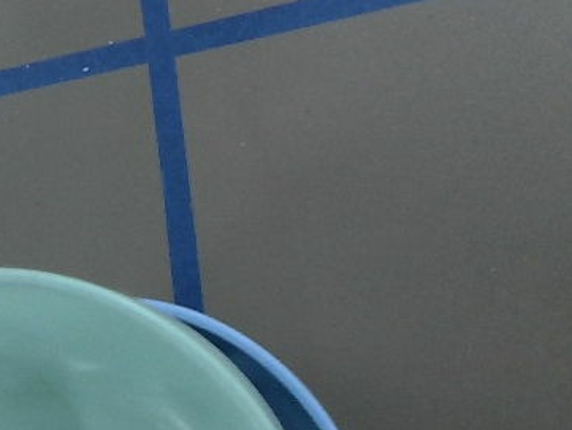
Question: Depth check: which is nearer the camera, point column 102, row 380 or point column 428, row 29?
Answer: Point column 102, row 380.

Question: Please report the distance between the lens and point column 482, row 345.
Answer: 8.7 inches.

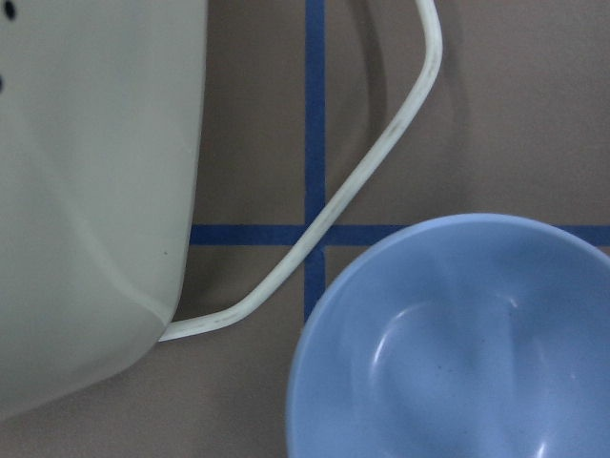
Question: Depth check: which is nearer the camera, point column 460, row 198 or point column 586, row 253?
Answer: Point column 586, row 253.

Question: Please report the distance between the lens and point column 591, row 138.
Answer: 8.5 inches.

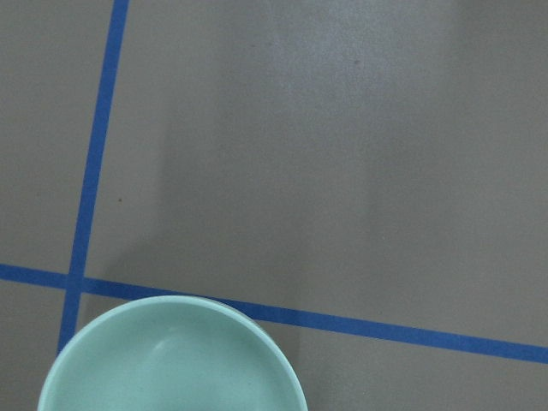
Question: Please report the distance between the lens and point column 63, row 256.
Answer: 9.9 inches.

